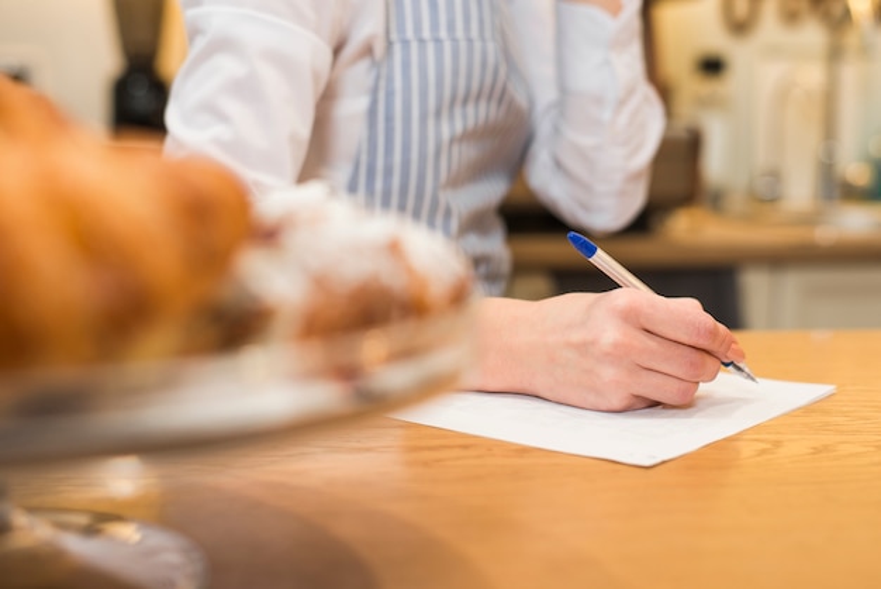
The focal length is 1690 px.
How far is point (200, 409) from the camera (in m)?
0.591
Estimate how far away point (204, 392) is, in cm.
59.5
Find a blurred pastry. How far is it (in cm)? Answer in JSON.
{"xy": [349, 262], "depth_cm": 65.1}
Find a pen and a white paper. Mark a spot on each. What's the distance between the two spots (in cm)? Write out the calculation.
Pen: at (631, 282), depth ≈ 103.2 cm
White paper: at (621, 427), depth ≈ 94.1 cm
Offset across the image ≈ 8.3 cm
Depth offset = 103.2 − 94.1 = 9.1 cm
Total distance = √(offset across the image² + depth offset²) = √(8.3² + 9.1²) = 12.3 cm
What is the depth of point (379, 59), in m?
1.296
